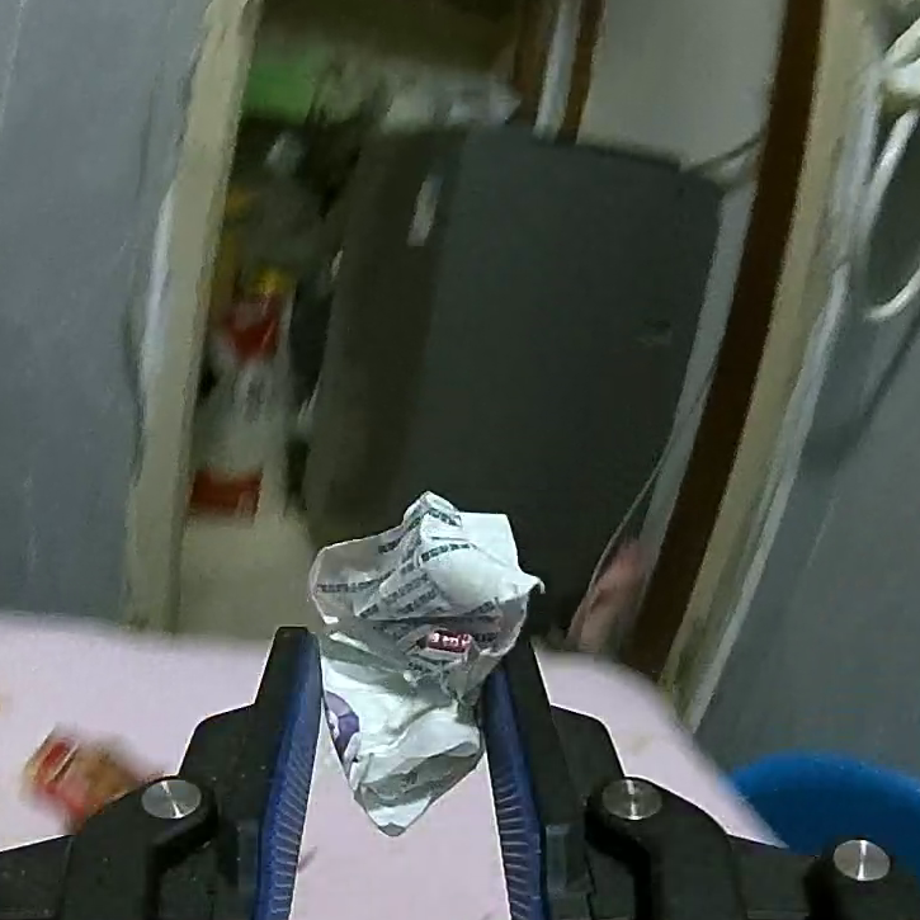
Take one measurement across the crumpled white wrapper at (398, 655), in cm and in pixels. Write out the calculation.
True size ~ 4.7 cm
Endpoints: (353, 794), (450, 501)
Apparent size = sqrt((450 - 353)**2 + (794 - 501)**2) = 309 px
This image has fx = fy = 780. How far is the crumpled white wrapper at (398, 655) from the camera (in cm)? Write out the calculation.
Distance from the camera = focal length * true size / apparent size = 780 * 4.7 / 309 = 11.9 cm
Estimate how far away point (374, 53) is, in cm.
180.2
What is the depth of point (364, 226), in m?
1.388
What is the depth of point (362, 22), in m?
1.763
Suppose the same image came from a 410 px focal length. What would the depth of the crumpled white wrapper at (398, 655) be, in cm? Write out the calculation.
Distance from the camera = focal length * true size / apparent size = 410 * 4.7 / 309 = 6.2 cm
